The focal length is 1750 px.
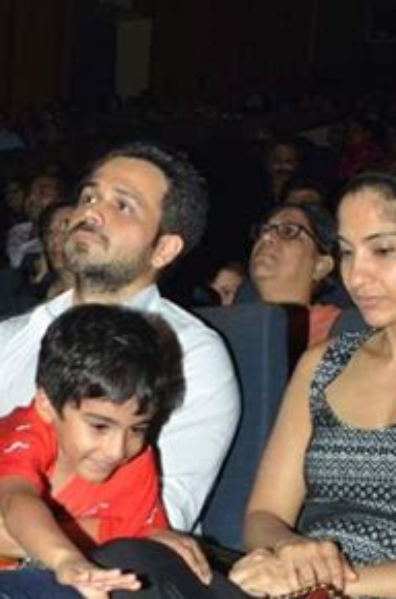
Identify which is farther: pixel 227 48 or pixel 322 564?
pixel 227 48

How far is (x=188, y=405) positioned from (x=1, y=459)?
1.28 ft

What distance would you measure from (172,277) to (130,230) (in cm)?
290

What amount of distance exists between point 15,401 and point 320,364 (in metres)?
0.55

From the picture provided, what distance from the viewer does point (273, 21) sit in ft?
77.2

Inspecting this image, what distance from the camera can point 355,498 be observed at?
260 cm

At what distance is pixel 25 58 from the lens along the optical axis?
18.0 metres

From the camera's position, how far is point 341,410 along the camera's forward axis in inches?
106

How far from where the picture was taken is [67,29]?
61.0 feet

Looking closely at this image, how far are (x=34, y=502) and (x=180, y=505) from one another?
0.40m

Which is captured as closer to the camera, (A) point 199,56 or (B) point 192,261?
(B) point 192,261

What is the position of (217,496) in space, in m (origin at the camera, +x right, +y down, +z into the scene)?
(0.04, 0.35, 3.09)

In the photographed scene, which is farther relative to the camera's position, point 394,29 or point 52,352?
point 394,29

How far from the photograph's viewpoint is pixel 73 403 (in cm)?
250

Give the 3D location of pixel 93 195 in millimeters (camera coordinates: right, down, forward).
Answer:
(-182, -181, 3080)

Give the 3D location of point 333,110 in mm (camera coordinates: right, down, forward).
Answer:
(1273, -1773, 16900)

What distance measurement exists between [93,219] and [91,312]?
477mm

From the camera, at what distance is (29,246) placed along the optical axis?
786 centimetres

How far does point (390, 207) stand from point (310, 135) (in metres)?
13.5

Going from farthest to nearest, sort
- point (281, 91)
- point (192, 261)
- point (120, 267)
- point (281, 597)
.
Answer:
point (281, 91) → point (192, 261) → point (120, 267) → point (281, 597)

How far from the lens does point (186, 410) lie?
2824 millimetres

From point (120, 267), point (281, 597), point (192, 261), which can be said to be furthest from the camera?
point (192, 261)

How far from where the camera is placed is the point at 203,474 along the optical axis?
2.80m
